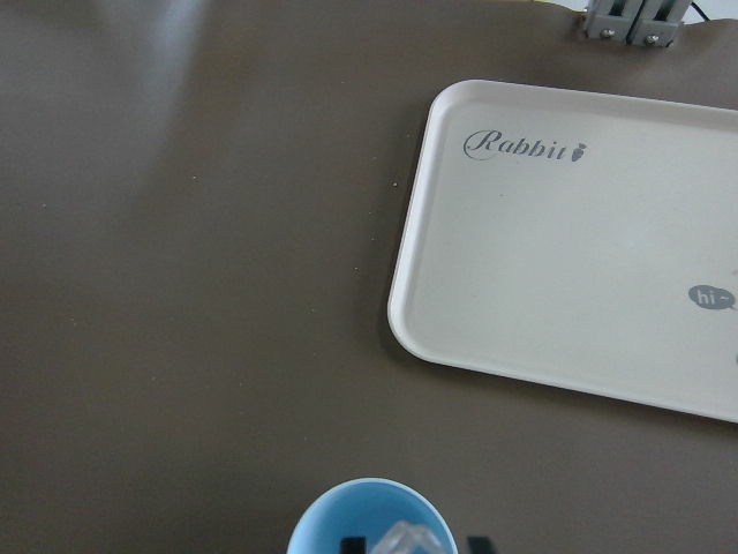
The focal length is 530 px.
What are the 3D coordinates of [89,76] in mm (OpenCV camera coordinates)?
(-242, -171, 458)

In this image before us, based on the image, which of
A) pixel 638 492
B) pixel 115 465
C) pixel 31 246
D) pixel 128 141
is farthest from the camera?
pixel 128 141

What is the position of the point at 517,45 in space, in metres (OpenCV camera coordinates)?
(0.118, -0.184, 0.427)

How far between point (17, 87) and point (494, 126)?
0.407m

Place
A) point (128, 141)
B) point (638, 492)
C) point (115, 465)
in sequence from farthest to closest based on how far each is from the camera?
point (128, 141)
point (115, 465)
point (638, 492)

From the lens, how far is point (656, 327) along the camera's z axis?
0.338m

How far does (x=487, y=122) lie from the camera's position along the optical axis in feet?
1.324

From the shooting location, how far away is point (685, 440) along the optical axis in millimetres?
314

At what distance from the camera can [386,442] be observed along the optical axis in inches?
12.92

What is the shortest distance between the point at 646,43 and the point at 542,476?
0.333 metres

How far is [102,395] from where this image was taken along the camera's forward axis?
1.165 feet

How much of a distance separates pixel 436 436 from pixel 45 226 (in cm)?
32.9

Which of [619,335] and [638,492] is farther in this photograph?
[619,335]

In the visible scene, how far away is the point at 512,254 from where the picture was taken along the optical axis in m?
0.364

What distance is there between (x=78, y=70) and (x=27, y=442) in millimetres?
310

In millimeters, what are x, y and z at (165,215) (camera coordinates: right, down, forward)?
(-154, -45, 401)

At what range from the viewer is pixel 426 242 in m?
0.373

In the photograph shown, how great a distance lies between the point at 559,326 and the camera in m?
0.344

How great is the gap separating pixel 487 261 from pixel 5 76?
1.464ft

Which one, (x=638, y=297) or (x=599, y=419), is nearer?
(x=599, y=419)

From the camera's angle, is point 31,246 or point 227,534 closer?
point 227,534

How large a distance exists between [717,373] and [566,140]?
0.610ft

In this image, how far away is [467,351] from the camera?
1.125 feet
